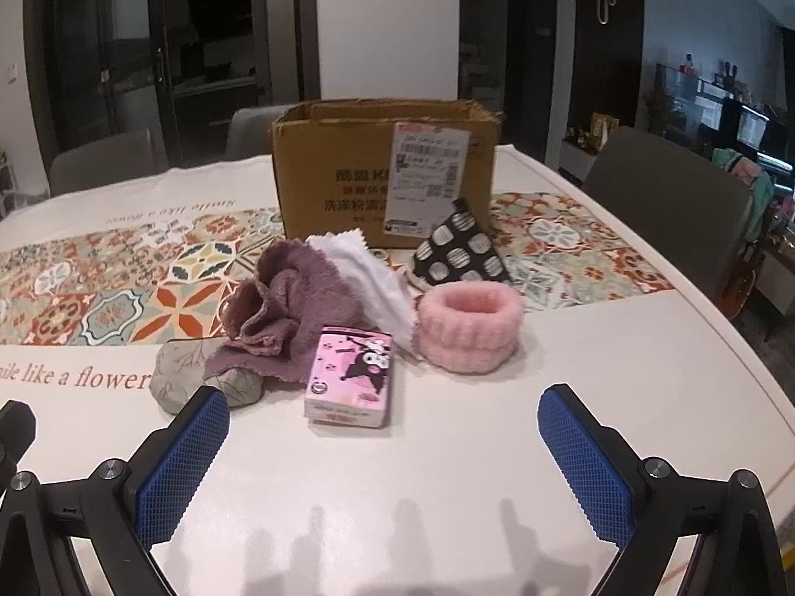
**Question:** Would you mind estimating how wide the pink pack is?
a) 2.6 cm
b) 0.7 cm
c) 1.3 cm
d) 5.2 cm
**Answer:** d

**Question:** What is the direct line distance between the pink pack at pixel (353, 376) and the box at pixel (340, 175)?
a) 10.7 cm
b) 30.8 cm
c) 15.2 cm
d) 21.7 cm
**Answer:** d

